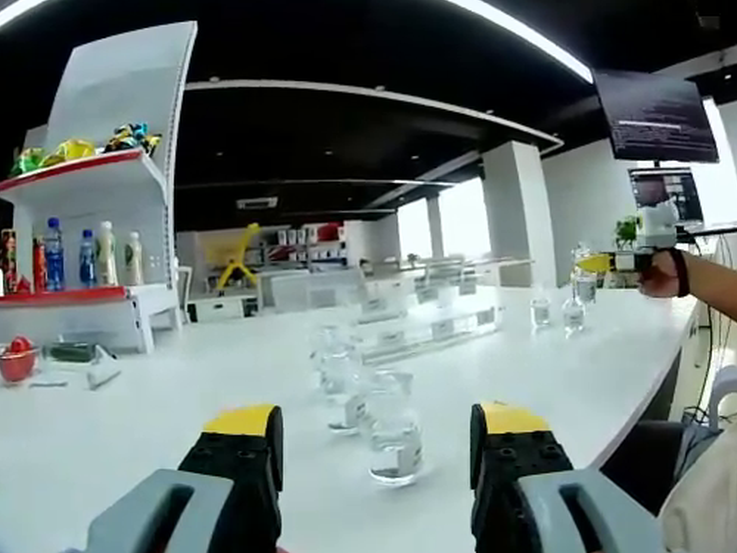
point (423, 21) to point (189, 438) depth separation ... 172.5 cm
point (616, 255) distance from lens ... 35.8 cm
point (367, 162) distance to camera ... 494.3 cm
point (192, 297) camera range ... 249.8 cm
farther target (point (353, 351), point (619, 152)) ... point (619, 152)
